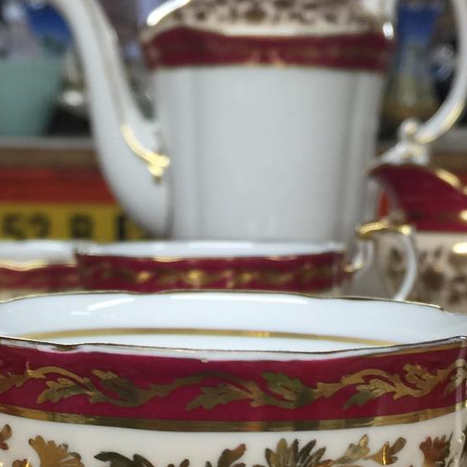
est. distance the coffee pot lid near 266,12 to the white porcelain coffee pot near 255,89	4cm
